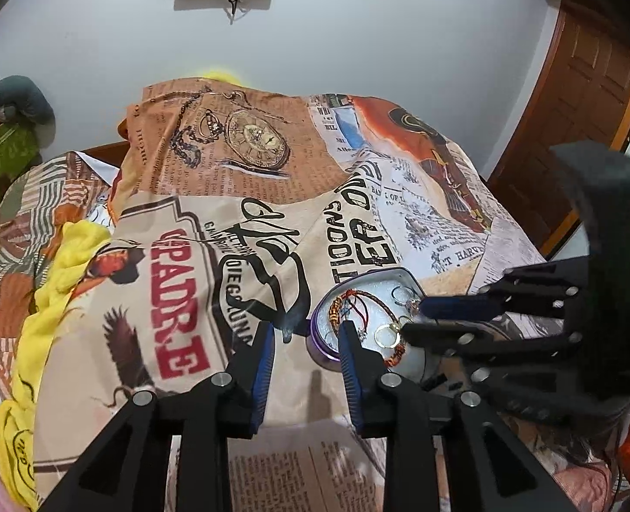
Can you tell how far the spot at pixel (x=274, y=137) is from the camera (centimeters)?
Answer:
44.4 cm.
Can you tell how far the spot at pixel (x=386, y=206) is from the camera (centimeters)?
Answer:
33.4 cm.
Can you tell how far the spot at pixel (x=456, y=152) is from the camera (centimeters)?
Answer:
56.4 cm.
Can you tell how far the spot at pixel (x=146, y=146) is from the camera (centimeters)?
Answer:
32.4 cm.
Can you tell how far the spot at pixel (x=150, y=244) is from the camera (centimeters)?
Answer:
20.9 cm.
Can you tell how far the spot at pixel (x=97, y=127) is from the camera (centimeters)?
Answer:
85.6 cm.
